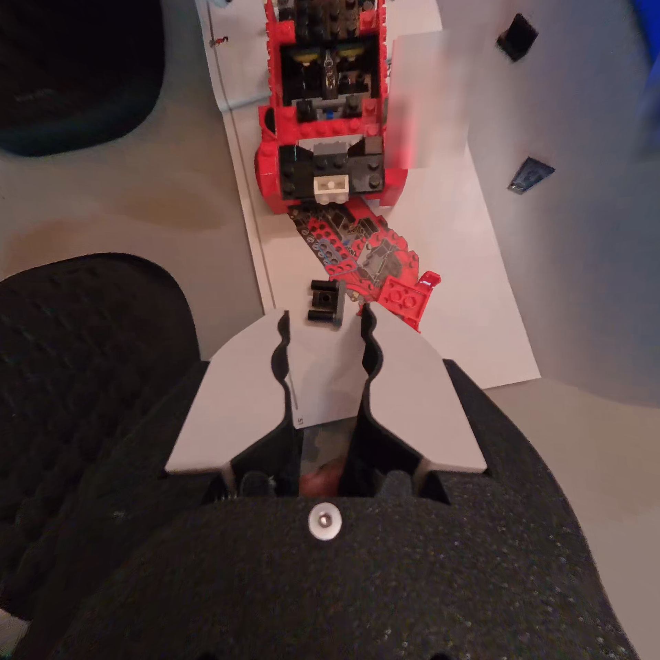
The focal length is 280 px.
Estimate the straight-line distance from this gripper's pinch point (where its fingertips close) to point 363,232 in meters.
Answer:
0.05

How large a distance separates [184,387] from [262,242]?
9.8 centimetres

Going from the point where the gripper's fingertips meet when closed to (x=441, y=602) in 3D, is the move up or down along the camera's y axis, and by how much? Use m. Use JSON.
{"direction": "down", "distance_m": 0.050}

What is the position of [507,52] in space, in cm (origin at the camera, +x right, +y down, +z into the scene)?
(9.5, -14.9, 14.9)

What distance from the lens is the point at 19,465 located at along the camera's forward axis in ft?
0.45

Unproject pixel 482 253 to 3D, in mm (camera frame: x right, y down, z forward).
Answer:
(80, -40, 144)

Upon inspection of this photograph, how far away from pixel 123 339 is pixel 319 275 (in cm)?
10.5

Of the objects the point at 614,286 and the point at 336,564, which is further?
the point at 614,286

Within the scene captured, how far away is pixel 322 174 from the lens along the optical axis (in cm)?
12.8

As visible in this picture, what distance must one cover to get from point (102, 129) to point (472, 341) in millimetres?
241

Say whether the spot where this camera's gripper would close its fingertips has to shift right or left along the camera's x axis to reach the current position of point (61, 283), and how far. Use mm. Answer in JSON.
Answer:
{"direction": "left", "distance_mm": 141}

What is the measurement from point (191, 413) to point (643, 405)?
0.20 m

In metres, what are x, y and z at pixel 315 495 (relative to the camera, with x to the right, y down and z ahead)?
(-0.008, 0.086, 0.144)

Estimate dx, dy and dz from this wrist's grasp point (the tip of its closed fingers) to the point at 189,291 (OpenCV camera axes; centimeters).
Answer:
(-7.9, -1.2, 1.4)

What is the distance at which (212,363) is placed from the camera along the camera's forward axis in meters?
0.09

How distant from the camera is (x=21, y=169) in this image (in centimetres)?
17.3

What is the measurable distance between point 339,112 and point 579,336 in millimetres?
165

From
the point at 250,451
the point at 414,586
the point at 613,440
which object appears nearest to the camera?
the point at 414,586

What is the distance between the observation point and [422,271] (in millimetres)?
146

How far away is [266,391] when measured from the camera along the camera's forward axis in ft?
0.26

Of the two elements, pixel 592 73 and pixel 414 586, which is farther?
pixel 592 73

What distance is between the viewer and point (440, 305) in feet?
0.47

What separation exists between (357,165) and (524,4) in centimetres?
13.8

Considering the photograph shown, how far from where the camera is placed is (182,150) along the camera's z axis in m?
0.16

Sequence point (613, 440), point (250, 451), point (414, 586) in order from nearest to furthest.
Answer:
point (414, 586) < point (250, 451) < point (613, 440)

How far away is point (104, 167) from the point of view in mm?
168

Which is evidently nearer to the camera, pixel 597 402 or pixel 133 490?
pixel 133 490
